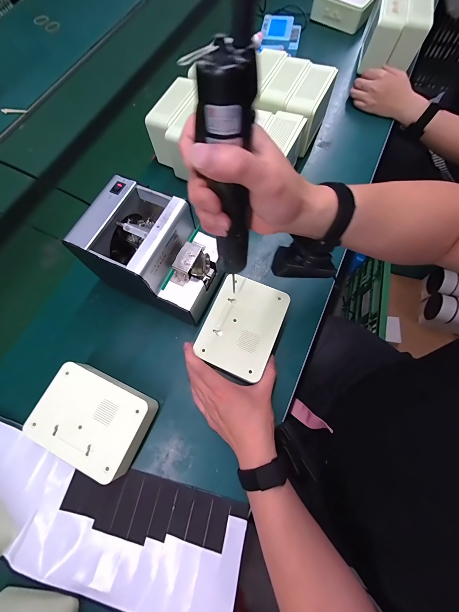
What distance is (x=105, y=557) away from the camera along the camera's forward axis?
33.7 cm

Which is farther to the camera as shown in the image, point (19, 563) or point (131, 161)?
point (131, 161)

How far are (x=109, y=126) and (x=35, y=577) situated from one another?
924 millimetres

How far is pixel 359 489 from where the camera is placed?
14.39 inches

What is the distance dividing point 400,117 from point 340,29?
0.389m

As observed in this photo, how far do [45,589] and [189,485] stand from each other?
0.648ft

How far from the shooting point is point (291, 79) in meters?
0.507

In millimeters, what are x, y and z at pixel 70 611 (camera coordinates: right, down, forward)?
(-183, 347, 311)

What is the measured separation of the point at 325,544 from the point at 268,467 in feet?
0.323

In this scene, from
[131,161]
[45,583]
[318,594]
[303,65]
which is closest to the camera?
[318,594]

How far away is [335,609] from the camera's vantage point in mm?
266

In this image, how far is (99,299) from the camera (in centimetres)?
45.6

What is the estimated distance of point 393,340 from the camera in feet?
3.084

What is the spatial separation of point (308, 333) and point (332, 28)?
857 mm

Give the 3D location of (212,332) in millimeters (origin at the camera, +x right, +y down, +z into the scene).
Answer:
(-25, 37, 382)

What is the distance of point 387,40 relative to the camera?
1.857ft

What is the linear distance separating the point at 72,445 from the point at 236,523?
0.757 feet

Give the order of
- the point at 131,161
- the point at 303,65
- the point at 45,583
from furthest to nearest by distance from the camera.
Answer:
the point at 131,161
the point at 303,65
the point at 45,583

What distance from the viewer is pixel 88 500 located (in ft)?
1.183

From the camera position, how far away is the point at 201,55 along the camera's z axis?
0.464 feet

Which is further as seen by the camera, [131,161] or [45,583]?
[131,161]

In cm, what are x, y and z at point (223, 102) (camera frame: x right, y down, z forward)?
(-0.4, -12.1, 15.0)

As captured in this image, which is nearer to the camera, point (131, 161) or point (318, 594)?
point (318, 594)
